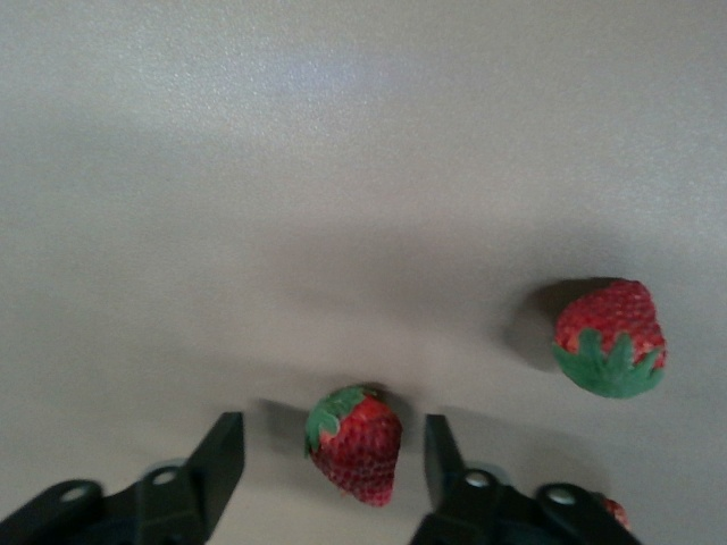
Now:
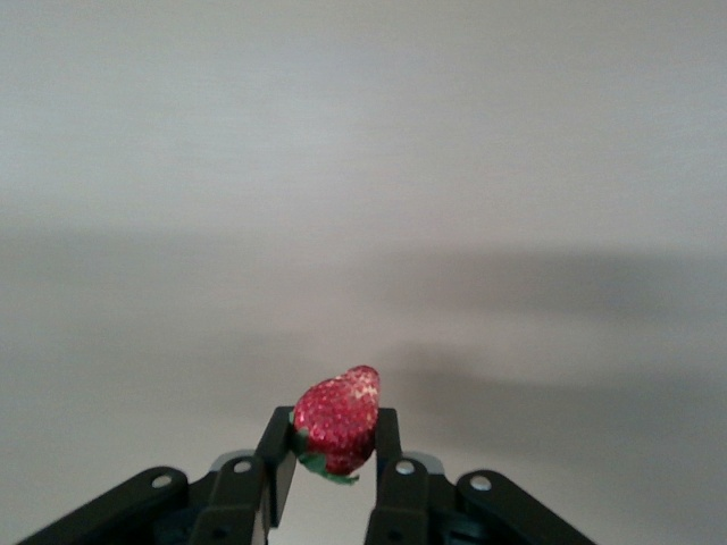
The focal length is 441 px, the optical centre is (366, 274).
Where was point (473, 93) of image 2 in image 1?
[183, 95]
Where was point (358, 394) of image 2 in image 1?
moved
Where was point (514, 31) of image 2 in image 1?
[242, 20]
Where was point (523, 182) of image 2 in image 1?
[239, 227]
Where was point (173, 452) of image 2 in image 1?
out of view
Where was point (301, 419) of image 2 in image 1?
moved
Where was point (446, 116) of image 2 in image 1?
[148, 119]
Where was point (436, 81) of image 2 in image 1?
[137, 67]
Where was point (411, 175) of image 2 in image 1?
[99, 190]
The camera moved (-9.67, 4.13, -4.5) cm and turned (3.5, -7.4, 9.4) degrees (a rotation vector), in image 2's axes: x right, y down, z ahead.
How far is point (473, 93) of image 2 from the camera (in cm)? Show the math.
In image 1: (183, 95)
Lens distortion: small
Corrected for the turn = (183, 95) rotated by (-3.5, 7.4, -9.4) degrees = (227, 158)
Shift in x = 227 - 473 = -246 px
Pixels from centre = 227 - 366 = -139 px
Depth = (focal length * move right - pixels from centre * move ahead) / shift = (441 * (-9.67) - (-139) * (-4.5)) / (-246) = (-4264.47 - 625.5) / (-246) = -4889.97 / (-246) = 19.9 cm
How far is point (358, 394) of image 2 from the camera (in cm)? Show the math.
In image 1: it moved, so can't triangulate
Depth by eye: about 14.6 cm
